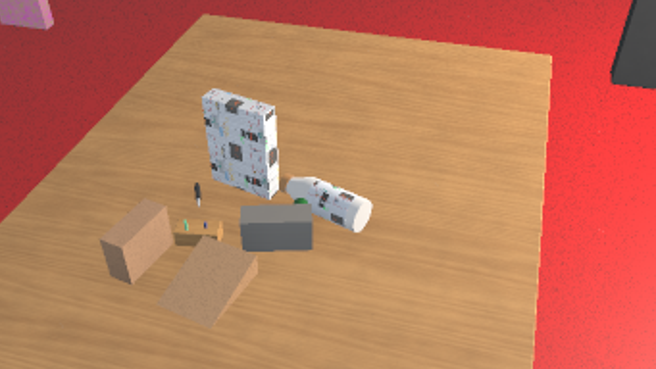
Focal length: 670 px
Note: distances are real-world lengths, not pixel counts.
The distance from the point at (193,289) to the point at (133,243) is 101 mm.
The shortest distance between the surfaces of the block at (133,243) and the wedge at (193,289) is 52 mm.
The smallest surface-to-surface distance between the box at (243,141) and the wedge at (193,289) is 143 mm.
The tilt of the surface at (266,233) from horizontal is 89°.
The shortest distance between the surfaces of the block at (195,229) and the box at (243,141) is 98 mm.
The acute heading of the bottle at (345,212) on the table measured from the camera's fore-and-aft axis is 56°.
